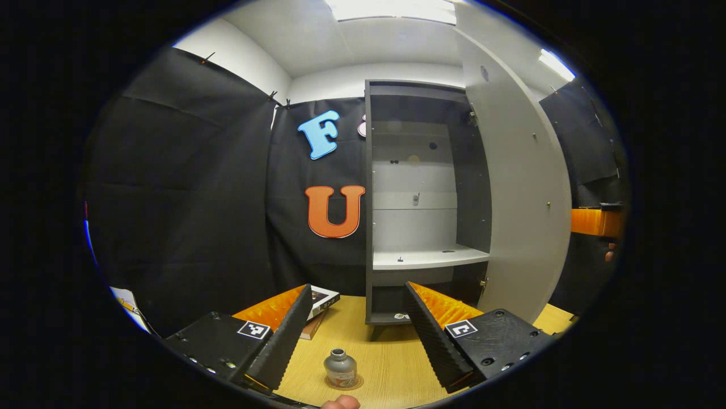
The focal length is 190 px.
**Find the depth of the spot at pixel (469, 106).**
In this image, the depth of the spot at pixel (469, 106) is roughly 0.441 meters.

**distance camera the spot at pixel (330, 247)**
Measured from the camera, the spot at pixel (330, 247) is 0.844 meters away.

**How far is the spot at pixel (330, 247) located from the spot at pixel (429, 172)?**
The direct distance between the spot at pixel (330, 247) and the spot at pixel (429, 172) works out to 0.587 meters.

**The spot at pixel (429, 172) is how far from the camera?**
The distance from the camera to the spot at pixel (429, 172) is 0.680 meters.

**How far does the spot at pixel (276, 250) lie from the point of view of this shot?**
From where the picture was taken, the spot at pixel (276, 250) is about 0.887 meters away.

